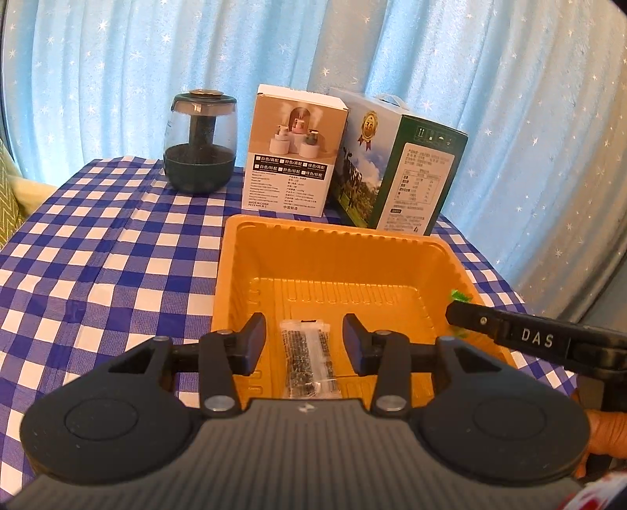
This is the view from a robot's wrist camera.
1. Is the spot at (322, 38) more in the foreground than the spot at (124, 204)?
no
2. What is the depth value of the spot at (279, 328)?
11.0 inches
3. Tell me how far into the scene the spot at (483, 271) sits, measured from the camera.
17.6 inches
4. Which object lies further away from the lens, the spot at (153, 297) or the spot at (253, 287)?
the spot at (253, 287)
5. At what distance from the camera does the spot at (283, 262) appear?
12.8 inches
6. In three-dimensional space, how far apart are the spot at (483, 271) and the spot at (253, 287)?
15.5 inches
